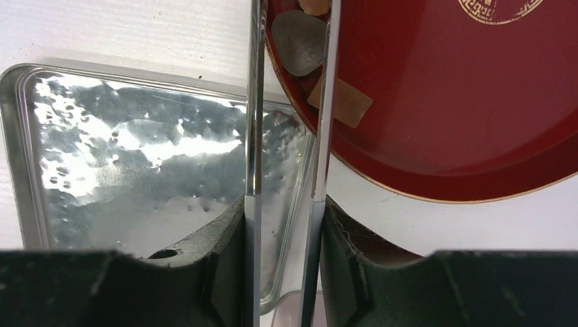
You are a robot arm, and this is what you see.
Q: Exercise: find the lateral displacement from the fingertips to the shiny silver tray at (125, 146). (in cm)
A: Left: 10.4cm
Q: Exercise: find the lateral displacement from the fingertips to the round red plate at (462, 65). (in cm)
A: Right: 11.6cm
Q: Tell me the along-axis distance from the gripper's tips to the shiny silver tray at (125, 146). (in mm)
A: 48mm
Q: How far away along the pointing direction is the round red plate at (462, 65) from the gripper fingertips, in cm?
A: 9.0cm
